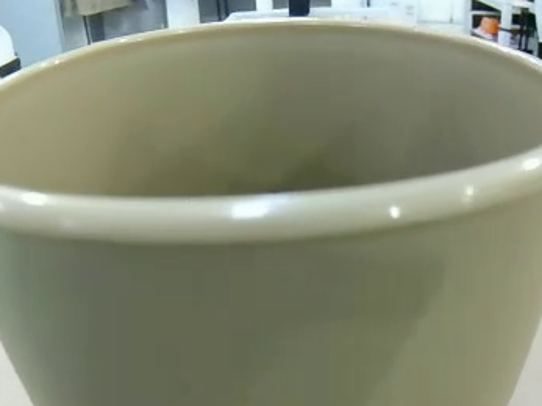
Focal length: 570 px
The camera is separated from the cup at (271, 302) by 4.7 cm.
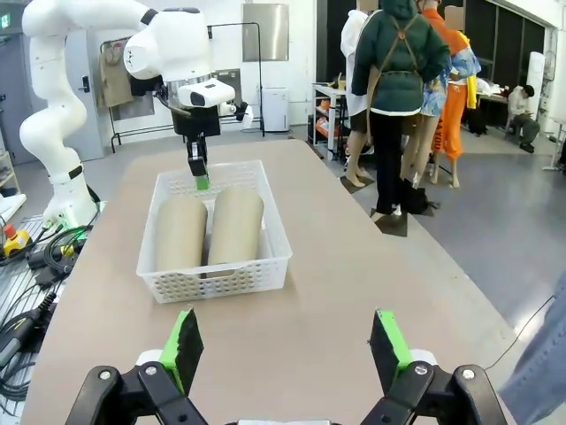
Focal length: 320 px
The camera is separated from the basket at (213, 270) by 40.3 cm.
